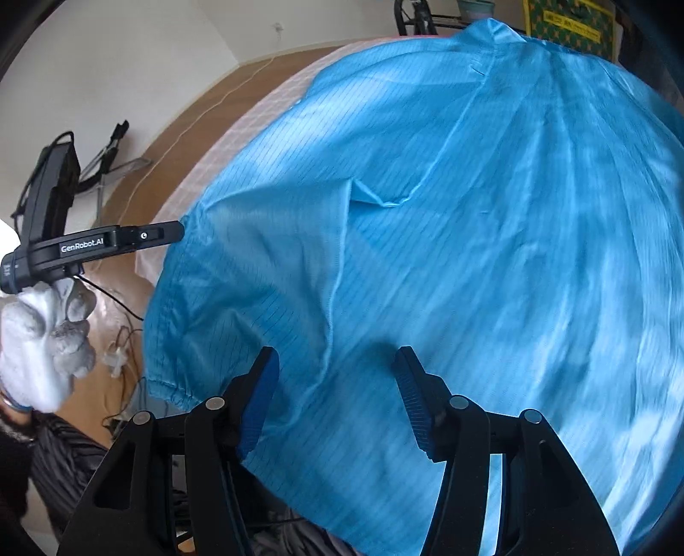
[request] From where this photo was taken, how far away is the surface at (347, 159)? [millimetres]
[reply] 187mm.
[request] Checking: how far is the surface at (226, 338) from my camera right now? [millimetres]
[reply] About 148mm from the camera.
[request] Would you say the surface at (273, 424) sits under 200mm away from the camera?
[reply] Yes.
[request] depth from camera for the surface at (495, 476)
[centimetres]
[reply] Looks like 7.7cm.
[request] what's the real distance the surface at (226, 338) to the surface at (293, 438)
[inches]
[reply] Roughly 2.8in in a straight line.
